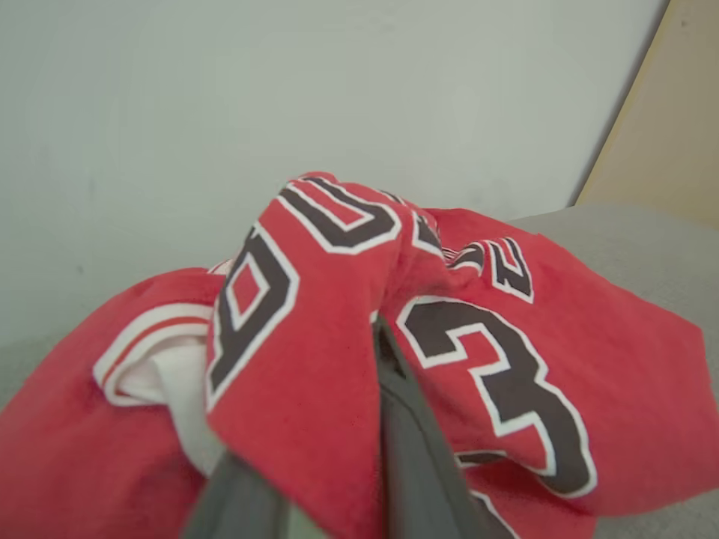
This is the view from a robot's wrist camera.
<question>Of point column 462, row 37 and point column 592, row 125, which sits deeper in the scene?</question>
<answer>point column 592, row 125</answer>
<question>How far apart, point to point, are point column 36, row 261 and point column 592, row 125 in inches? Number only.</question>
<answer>39.4</answer>
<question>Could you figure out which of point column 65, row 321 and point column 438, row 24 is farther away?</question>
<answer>point column 438, row 24</answer>
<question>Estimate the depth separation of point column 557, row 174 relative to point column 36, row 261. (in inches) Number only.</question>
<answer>19.7</answer>
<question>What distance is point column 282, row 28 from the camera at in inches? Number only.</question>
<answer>15.8</answer>
